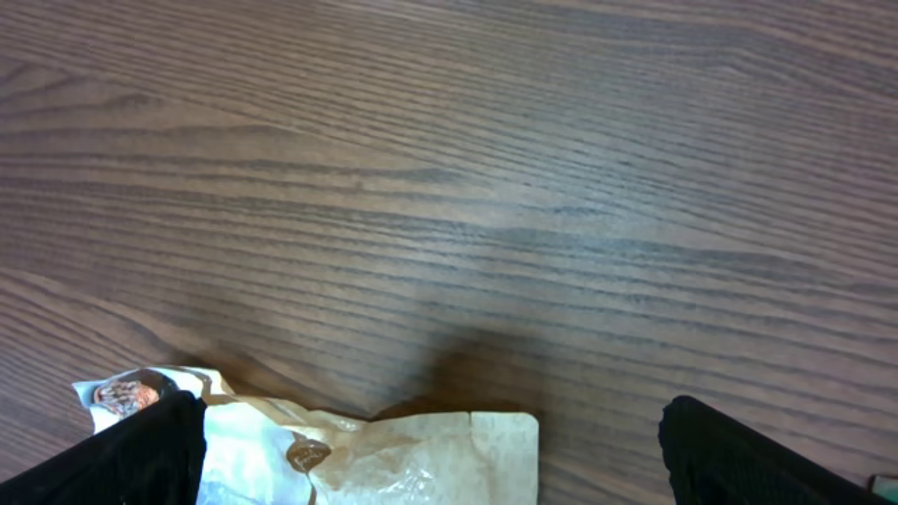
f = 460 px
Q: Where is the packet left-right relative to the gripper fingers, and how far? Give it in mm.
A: Left 71 mm
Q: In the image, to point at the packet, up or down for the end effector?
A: Down
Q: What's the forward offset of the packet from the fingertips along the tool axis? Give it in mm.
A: 77 mm
